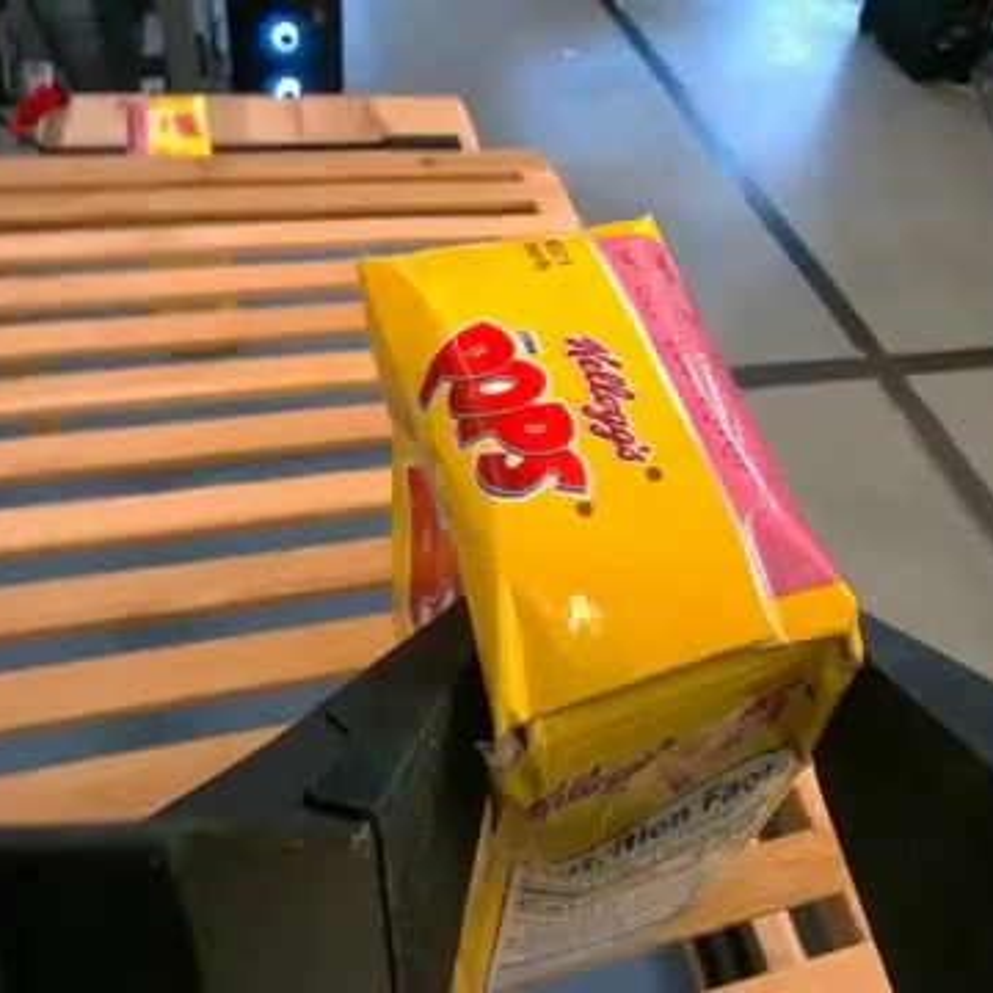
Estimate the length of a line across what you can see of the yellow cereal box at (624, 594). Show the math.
Physical size ≈ 9.3 cm
Opposite edges: (566, 235), (676, 913)
Apparent size = √((676 − 566)² + (913 − 235)²) = 687 px
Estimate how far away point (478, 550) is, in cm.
8.5
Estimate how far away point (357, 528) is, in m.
0.27
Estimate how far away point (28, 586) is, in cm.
23.8
